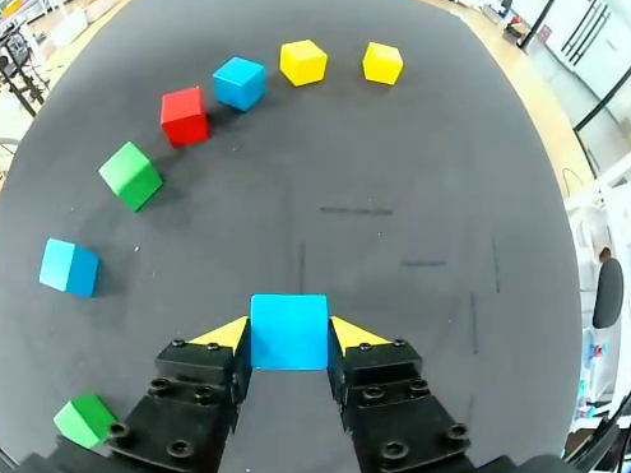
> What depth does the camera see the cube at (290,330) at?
100 millimeters
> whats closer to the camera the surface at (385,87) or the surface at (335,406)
the surface at (335,406)
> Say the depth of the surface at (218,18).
241 millimeters
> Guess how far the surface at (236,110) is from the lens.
195 millimeters
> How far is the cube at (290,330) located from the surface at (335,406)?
80 millimeters
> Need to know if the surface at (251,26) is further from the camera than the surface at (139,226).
yep
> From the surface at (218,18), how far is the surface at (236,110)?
188 millimeters
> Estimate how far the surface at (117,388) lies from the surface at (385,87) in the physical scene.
334 millimeters
